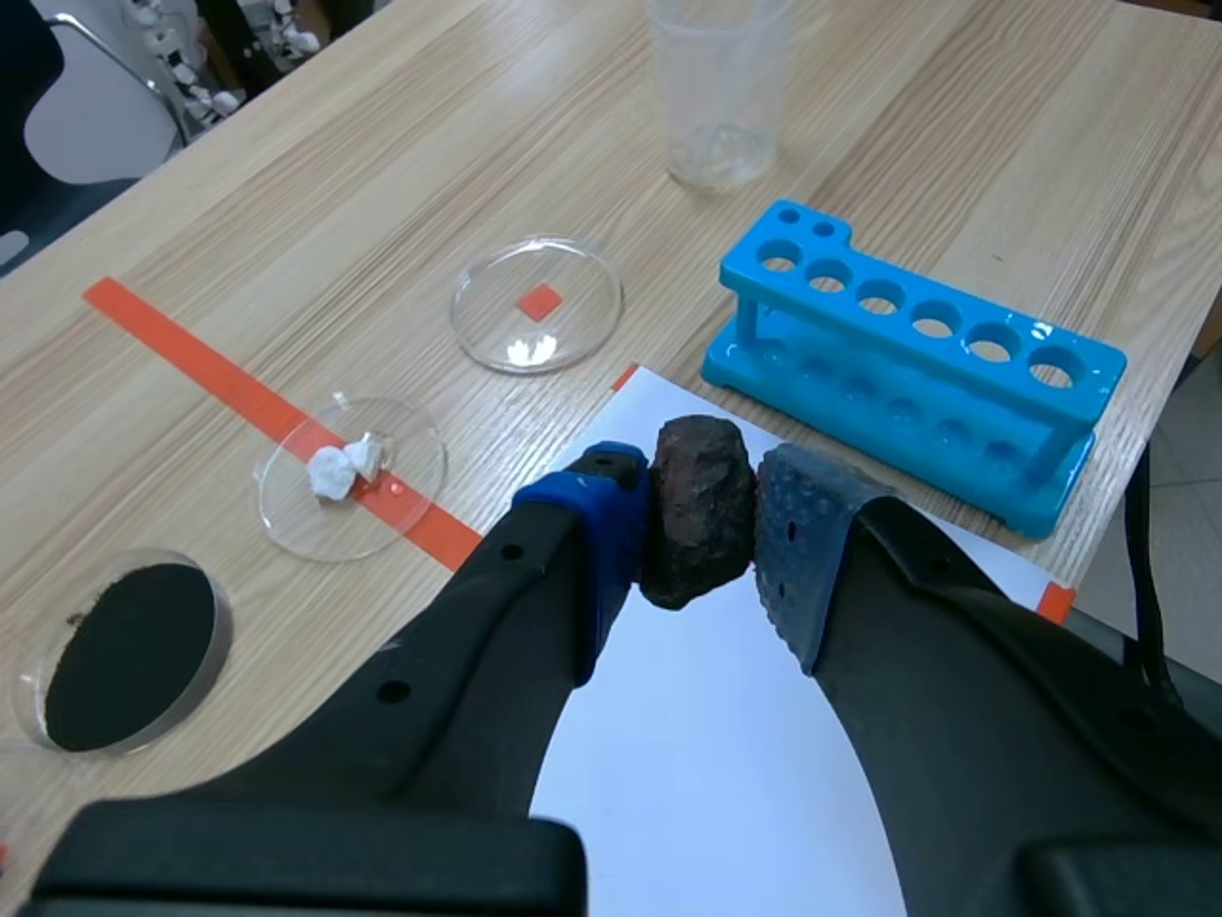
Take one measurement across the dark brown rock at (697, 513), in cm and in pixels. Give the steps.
Physical span ≈ 1.6 cm
Endpoints: (651, 509), (752, 518)
Apparent span = sqrt((752 - 651)^2 + (518 - 509)^2) = 101 px
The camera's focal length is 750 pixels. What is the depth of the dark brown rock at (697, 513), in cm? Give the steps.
Distance from the camera = focal length * physical span / apparent span = 750 * 1.6 / 101 = 11.9 cm
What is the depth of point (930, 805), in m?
0.09
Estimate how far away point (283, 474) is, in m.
0.36
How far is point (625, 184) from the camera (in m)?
0.45
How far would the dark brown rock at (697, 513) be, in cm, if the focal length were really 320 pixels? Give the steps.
Distance from the camera = focal length * physical span / apparent span = 320 * 1.6 / 101 = 5.1 cm
